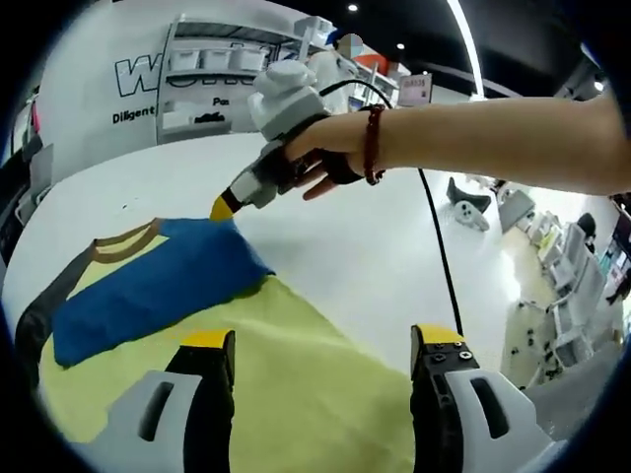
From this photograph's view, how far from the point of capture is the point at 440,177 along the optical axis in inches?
35.82

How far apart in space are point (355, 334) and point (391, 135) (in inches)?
6.89

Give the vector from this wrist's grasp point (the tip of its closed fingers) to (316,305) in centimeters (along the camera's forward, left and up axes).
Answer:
(7.8, 0.1, -1.9)

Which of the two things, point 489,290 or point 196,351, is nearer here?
point 196,351

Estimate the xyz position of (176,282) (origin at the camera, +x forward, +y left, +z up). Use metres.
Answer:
(0.179, 0.151, -0.048)

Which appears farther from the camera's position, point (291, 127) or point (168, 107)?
point (168, 107)

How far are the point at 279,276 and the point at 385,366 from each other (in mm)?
144

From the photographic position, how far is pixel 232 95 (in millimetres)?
2017

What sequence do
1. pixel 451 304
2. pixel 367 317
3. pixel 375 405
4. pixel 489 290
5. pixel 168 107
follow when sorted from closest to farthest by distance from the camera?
pixel 375 405
pixel 367 317
pixel 451 304
pixel 489 290
pixel 168 107

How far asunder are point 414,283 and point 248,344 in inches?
8.32

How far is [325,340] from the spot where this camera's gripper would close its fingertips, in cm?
6.3

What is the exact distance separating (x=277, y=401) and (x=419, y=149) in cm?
21.6

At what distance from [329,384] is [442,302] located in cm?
18.0

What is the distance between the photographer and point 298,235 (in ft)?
0.971

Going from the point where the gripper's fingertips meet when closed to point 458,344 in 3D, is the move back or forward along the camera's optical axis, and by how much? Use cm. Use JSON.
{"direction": "back", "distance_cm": 5.0}

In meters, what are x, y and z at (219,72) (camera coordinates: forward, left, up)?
(1.307, 0.930, 1.513)

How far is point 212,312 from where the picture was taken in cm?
16.7

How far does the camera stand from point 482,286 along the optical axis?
10.48 inches

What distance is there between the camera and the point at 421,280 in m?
0.258

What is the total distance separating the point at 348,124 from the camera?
0.150m

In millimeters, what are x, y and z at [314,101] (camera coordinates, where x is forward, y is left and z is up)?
(164, 6, 125)

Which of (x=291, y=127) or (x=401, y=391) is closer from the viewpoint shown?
(x=401, y=391)

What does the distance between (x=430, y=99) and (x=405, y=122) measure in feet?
5.766

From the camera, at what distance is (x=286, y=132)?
0.176 m

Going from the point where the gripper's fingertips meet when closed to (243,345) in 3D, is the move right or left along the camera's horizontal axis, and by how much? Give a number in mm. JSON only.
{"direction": "left", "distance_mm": 62}

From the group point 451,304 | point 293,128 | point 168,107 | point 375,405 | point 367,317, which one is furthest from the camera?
point 168,107

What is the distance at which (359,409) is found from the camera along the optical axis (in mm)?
120
